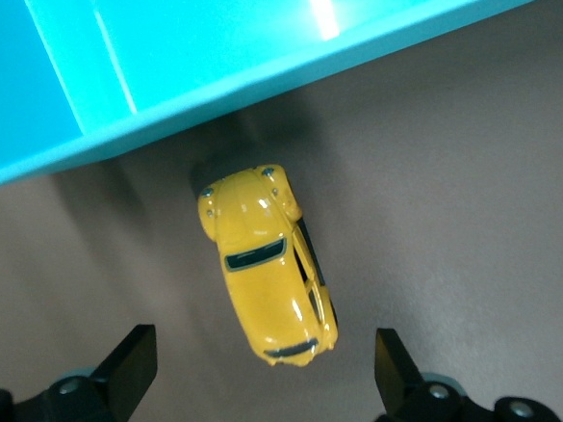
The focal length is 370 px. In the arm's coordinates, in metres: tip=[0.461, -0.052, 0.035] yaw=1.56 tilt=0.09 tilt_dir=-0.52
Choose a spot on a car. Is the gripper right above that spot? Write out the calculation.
Car: pixel (268, 265)
Where the gripper would land: (268, 337)
Gap right in the picture ≈ 0.001 m
Gap up in the picture ≈ 0.035 m
Picture right, in the arm's axes = (cos(yaw), sin(yaw)) = (cos(1.56), sin(1.56)) = (0.011, 1.000)
Picture up, in the arm's axes = (-sin(yaw), cos(yaw)) = (-1.000, 0.011)
Move = gap right * picture right + gap up * picture up = 0.001 * (0.011, 1.000) + 0.035 * (-1.000, 0.011) = (-0.035, 0.001) m
Target = tip + move = (0.461, -0.052) + (-0.035, 0.001) = (0.426, -0.051) m
Length of the move = sqrt((-0.035)^2 + 0.001^2) = 0.035 m
Lined up (within 0.02 m)? 0.035 >= 0.02, so no
